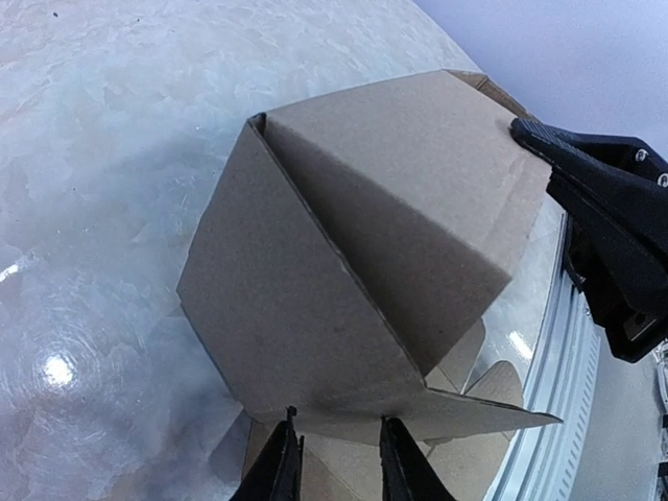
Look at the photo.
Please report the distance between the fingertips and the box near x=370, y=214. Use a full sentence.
The distance separating the box near x=370, y=214 from the fingertips is 6.3 cm.
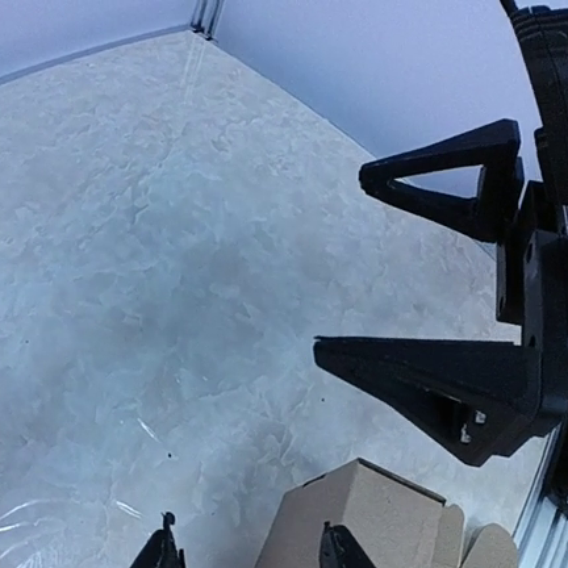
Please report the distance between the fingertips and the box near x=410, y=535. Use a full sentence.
The distance separating the box near x=410, y=535 from the fingertips is 15.0 cm.
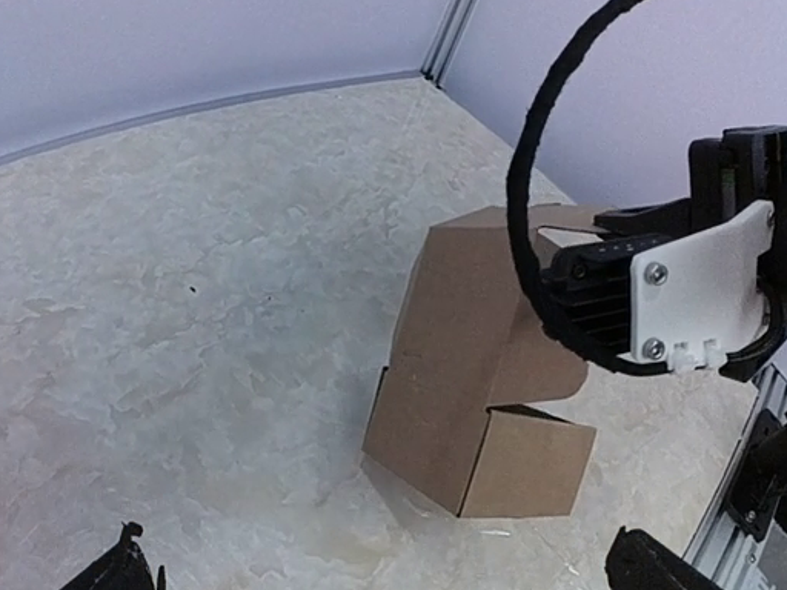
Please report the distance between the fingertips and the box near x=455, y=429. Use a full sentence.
The distance separating the box near x=455, y=429 from the fingertips is 19.4 cm.
